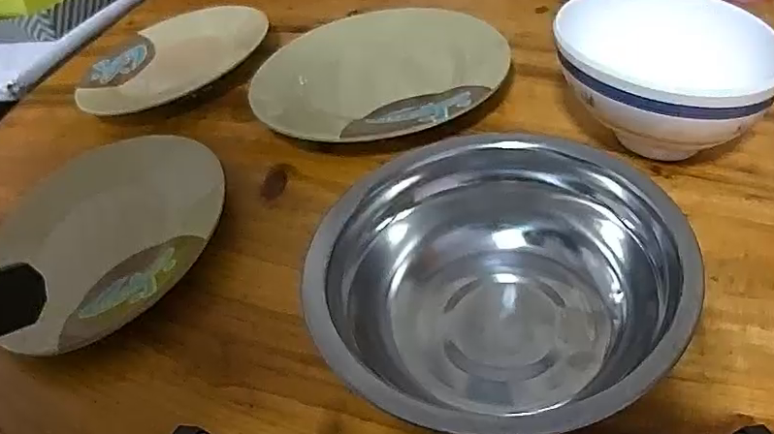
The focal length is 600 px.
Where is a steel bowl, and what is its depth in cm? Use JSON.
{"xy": [502, 279], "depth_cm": 23.0}
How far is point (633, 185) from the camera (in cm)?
21.0
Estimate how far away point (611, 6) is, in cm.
28.1
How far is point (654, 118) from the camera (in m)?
0.233
